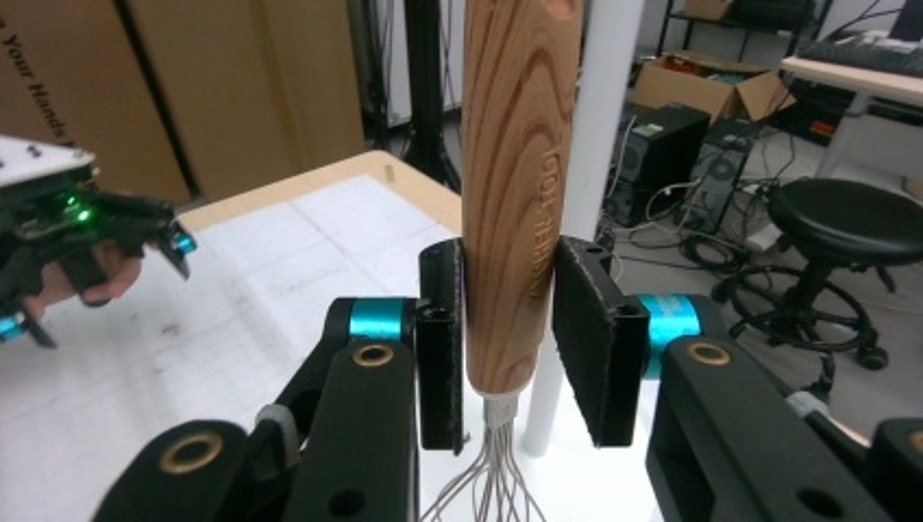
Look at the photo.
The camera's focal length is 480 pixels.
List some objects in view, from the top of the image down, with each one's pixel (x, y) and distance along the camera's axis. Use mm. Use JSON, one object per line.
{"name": "black metal shelf", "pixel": [810, 25], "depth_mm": 2354}
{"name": "large brown cardboard box", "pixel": [70, 75], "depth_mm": 1480}
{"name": "white desk", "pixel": [869, 79], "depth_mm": 1169}
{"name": "open cardboard box", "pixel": [717, 88], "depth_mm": 2198}
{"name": "large brown cardboard box", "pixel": [257, 92], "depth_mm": 1787}
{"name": "black computer tower", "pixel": [658, 151], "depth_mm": 1622}
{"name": "black computer tower", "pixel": [723, 153], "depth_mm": 1560}
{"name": "black round stool", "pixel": [832, 222], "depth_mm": 1010}
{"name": "white desk", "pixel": [223, 342], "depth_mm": 474}

